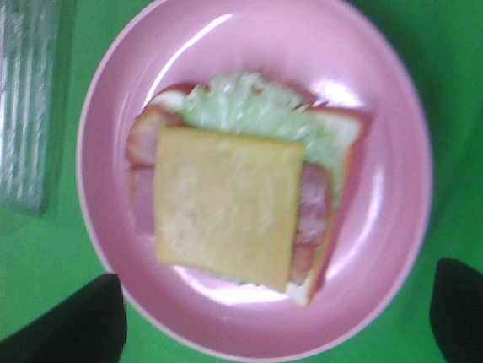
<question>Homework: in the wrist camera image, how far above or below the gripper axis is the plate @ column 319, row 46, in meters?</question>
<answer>up: 0.062 meters</answer>
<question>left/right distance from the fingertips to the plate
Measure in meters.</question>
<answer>right: 0.029 meters</answer>
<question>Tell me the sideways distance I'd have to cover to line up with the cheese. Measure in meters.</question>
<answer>left: 0.021 meters</answer>
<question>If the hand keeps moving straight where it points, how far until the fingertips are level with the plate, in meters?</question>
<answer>about 0.137 meters</answer>
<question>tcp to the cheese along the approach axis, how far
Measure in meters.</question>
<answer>about 0.114 meters</answer>
